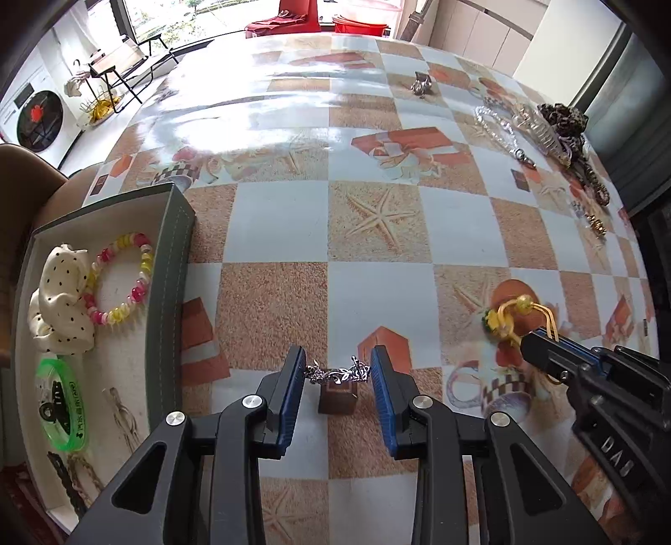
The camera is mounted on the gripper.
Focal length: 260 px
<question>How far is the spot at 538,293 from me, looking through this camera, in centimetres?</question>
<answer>15.7 cm from the camera.</answer>
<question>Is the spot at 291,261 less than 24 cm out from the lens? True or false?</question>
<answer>true</answer>
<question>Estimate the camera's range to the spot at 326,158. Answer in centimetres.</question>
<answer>Maybe 18.1 cm.</answer>
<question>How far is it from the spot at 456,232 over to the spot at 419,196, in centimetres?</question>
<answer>Estimated: 3.7 cm.</answer>
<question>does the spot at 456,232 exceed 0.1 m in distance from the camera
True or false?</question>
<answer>true</answer>
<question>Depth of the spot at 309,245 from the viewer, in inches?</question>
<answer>About 6.2 in from the camera.</answer>
